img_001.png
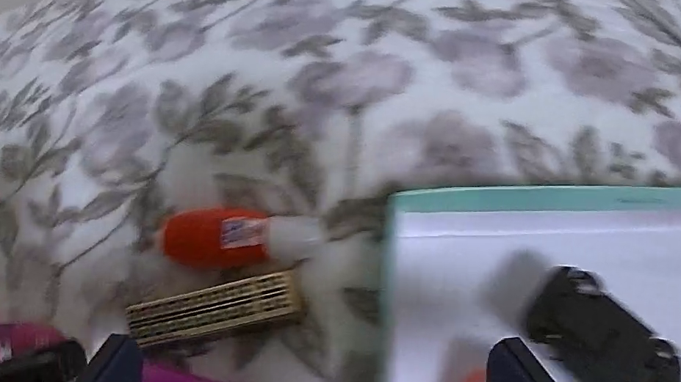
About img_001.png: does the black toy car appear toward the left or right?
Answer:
right
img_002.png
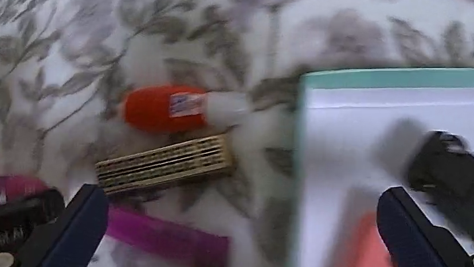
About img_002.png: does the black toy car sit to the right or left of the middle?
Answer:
right
